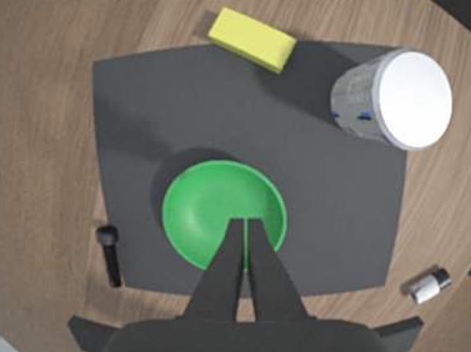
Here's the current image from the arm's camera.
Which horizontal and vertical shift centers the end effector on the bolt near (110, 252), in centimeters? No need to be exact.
Go 17 cm left and 10 cm down.
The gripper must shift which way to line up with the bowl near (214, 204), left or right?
Left, as far as I can tell.
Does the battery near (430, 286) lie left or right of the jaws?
Right, I think.
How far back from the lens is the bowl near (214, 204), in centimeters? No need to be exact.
Approximately 27 cm.
